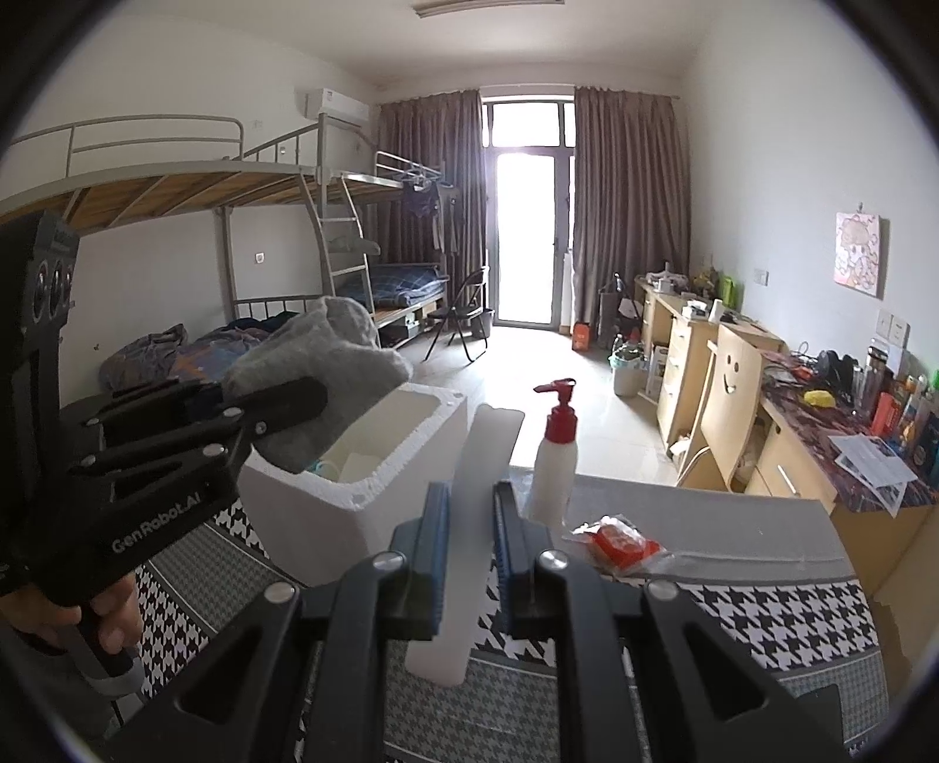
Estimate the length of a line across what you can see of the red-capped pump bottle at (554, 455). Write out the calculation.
True size ≈ 3.5 cm
Opposite edges: (536, 454), (577, 457)
Apparent size = √((577 − 536)² + (457 − 454)²) = 41 px
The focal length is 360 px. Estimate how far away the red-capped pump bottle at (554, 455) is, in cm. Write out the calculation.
Distance = focal length × true size / apparent size = 360 × 3.5 / 41 = 30.7 cm
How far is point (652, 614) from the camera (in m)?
0.056
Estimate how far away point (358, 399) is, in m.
0.155
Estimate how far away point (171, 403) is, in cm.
11.4
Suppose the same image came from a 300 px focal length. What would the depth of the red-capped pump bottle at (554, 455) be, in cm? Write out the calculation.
Distance = focal length × true size / apparent size = 300 × 3.5 / 41 = 25.6 cm
